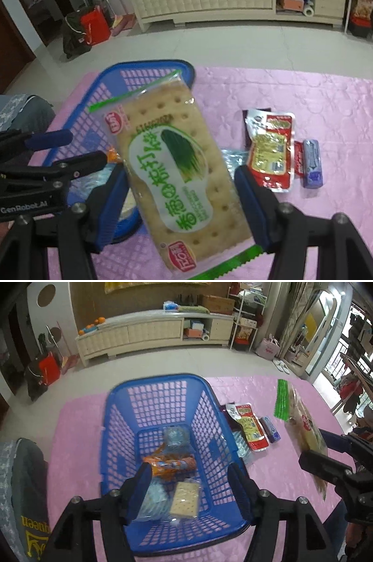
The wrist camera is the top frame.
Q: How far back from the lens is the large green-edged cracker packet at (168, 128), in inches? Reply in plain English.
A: Its depth is about 5.0 inches.
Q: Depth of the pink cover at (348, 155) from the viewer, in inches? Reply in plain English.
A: Roughly 10.0 inches from the viewpoint.
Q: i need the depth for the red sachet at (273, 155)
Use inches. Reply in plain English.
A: I'd say 10.9 inches.
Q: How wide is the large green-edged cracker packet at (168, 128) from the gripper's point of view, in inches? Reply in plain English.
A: It's about 2.3 inches across.
